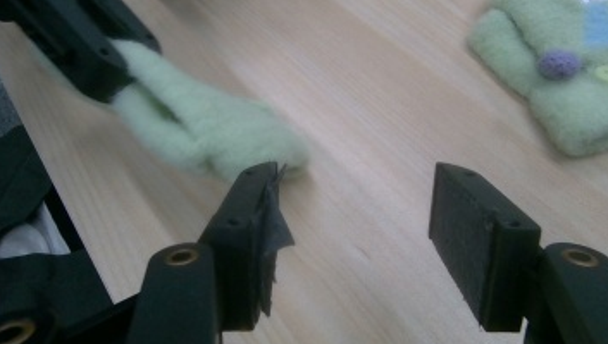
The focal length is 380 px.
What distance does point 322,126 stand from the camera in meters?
0.191

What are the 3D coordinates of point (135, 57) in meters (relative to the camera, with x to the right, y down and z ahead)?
(-0.066, -0.045, 0.149)

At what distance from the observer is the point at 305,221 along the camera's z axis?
16.9cm

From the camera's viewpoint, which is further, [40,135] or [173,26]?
[173,26]

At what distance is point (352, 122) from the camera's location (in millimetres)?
189

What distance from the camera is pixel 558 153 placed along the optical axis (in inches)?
6.60

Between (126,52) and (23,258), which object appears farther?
(23,258)

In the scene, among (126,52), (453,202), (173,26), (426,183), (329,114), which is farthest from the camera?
(173,26)

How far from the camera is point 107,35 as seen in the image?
154mm

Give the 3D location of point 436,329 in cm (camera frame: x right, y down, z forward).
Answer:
(5.1, 6.1, 14.2)

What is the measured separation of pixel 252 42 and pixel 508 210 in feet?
0.617

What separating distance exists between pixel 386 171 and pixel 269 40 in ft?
0.359

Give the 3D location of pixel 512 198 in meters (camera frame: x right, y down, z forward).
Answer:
(0.092, 0.012, 0.161)

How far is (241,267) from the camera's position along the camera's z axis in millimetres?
69

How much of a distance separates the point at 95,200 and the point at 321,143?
0.114m

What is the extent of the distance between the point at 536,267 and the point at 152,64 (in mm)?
146

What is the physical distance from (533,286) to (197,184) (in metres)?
0.151

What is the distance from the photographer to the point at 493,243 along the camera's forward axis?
70mm

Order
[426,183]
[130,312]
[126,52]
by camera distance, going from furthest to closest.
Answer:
[426,183] → [126,52] → [130,312]

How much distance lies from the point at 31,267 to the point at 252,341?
0.671ft

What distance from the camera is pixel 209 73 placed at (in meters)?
0.217

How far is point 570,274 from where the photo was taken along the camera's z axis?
0.060 meters
